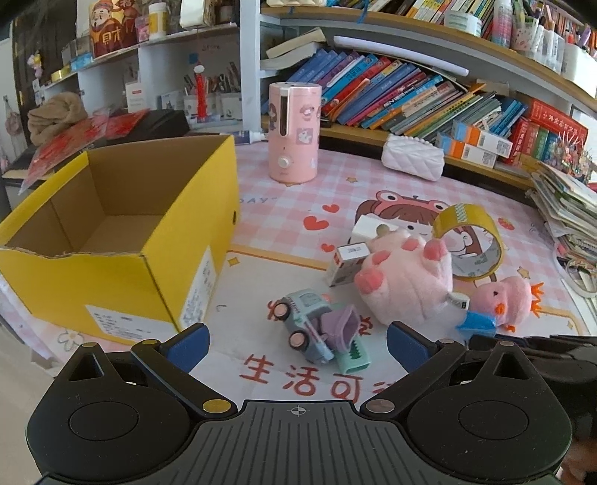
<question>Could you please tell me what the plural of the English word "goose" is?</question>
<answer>The plural of "goose" is "geese".</answer>
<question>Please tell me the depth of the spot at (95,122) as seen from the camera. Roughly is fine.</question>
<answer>0.64 m</answer>
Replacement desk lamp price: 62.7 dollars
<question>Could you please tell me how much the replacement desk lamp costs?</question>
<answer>The replacement desk lamp costs 62.7 dollars.</answer>
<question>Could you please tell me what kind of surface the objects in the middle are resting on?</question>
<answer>They are resting on a desk with a pink and white checked cover decorated with cartoon designs.</answer>
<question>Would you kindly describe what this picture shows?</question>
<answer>A black two-fingered gripper reaches over a cluttered desk holding an open box, soft toys, a small toy vehicle and a roll of tape, with rows of books on shelves behind.</answer>
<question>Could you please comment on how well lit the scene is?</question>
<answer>The scene is brightly and fairly evenly lit, so the main objects are easy to see.</answer>
